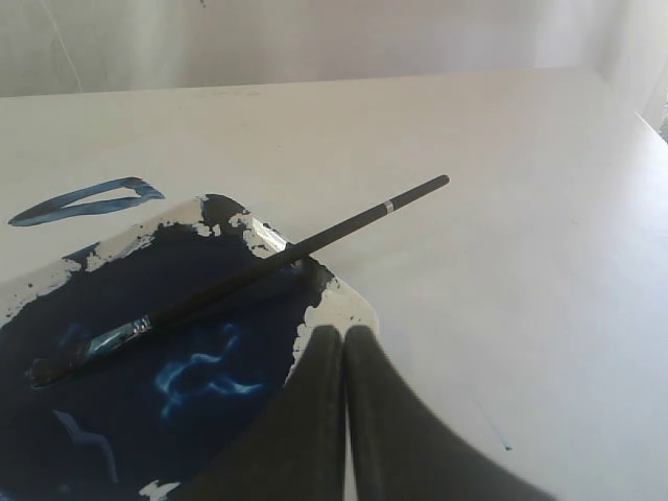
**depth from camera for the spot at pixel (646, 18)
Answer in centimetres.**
Its depth is about 71 cm.

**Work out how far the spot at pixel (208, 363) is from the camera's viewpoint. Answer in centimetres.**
32 cm, roughly.

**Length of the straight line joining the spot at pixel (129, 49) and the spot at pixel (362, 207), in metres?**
0.53 m or so.

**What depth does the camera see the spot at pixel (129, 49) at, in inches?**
It's roughly 31 in from the lens.

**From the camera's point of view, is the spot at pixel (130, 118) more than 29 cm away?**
Yes.

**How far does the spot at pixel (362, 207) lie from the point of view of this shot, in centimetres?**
Its depth is about 46 cm.

